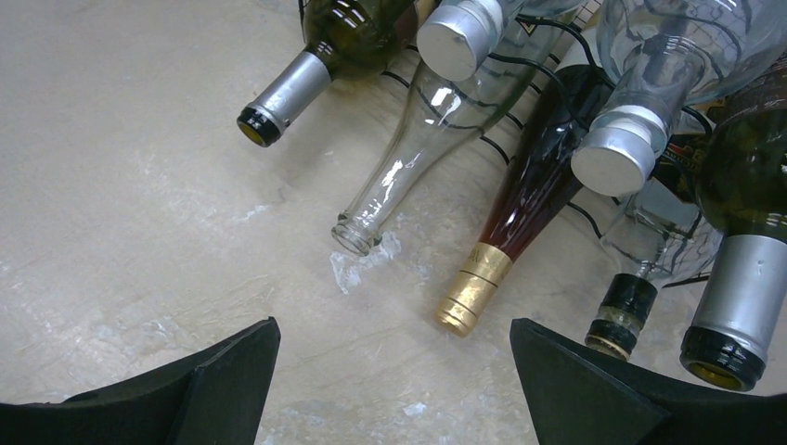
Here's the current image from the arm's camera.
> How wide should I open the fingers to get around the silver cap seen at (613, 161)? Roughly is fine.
My estimate is 3 cm.
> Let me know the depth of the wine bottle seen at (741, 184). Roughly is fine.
Looks like 20 cm.
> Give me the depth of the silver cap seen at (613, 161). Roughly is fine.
18 cm from the camera.
